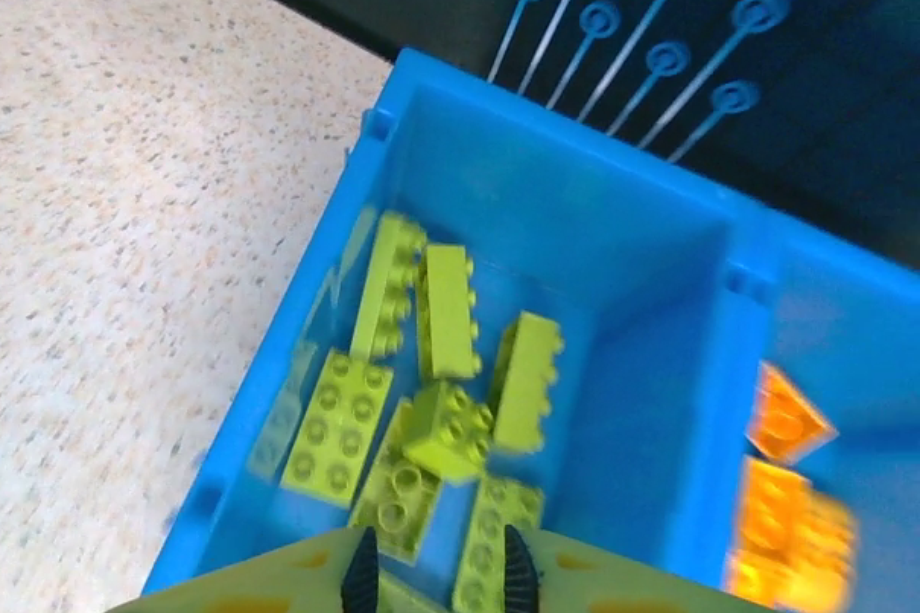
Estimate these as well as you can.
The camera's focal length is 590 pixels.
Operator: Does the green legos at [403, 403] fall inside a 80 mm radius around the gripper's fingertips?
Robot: no
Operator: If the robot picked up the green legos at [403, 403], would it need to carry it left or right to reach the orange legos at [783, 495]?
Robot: right
